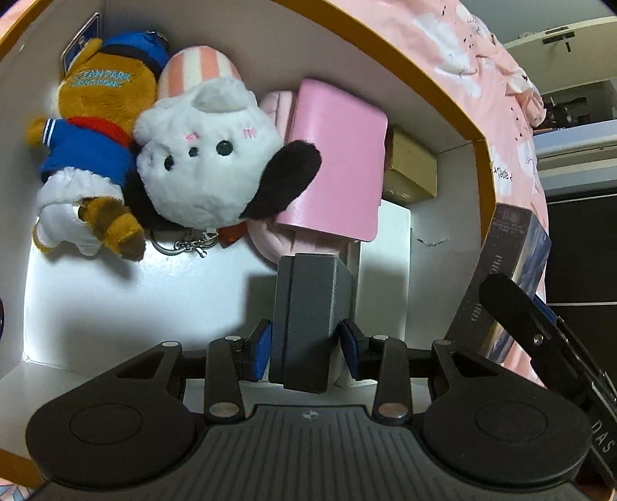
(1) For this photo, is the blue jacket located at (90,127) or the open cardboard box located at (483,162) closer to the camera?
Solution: the blue jacket
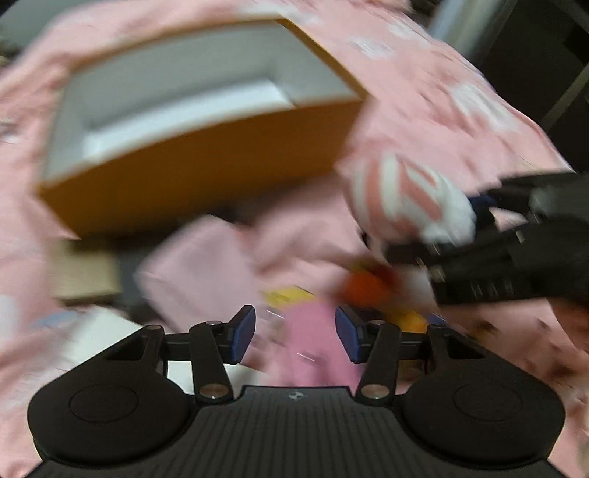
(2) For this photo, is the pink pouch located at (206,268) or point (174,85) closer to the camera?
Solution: the pink pouch located at (206,268)
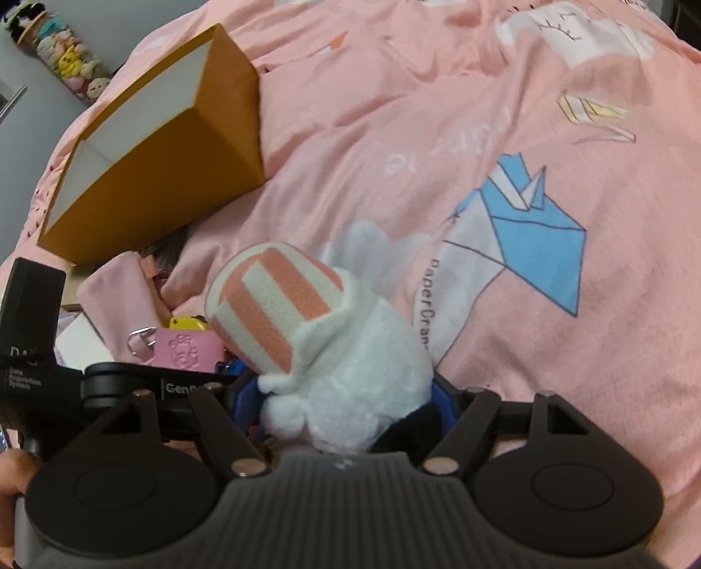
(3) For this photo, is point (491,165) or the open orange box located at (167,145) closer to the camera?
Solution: point (491,165)
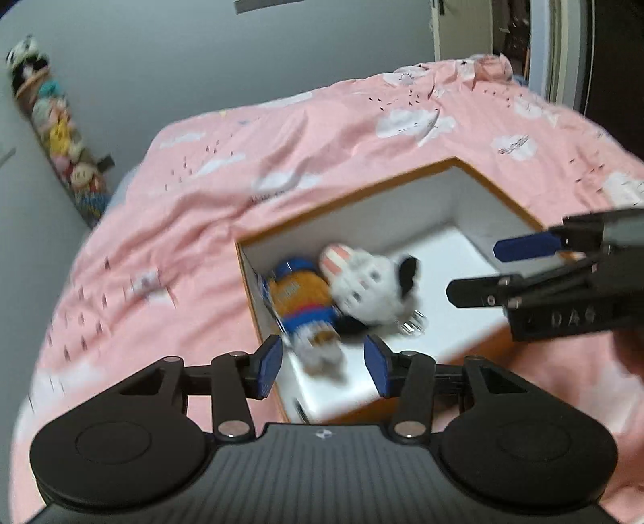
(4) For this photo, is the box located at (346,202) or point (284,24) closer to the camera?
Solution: the box located at (346,202)
